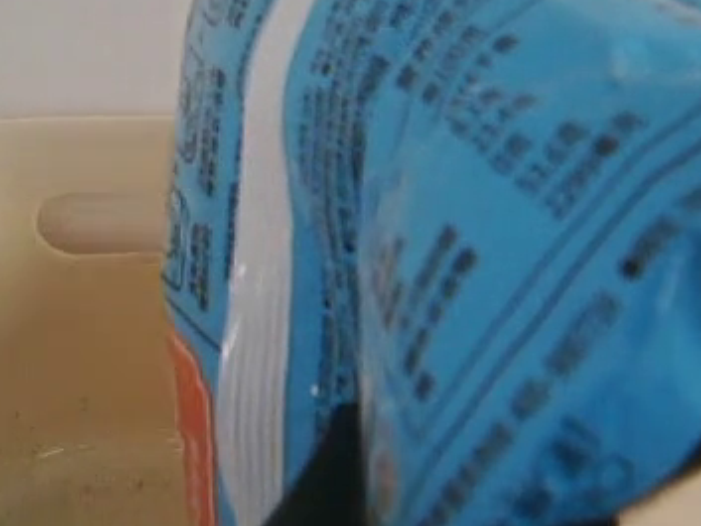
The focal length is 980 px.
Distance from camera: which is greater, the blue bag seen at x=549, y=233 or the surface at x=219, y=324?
The surface at x=219, y=324.

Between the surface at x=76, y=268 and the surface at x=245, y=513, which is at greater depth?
The surface at x=76, y=268.

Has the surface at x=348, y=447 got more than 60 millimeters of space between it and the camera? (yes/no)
Yes.

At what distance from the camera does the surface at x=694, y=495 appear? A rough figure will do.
Around 368 millimeters.

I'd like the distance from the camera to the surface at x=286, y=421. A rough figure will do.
Around 116 millimeters.

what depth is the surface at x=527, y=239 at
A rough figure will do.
Around 72 millimeters.

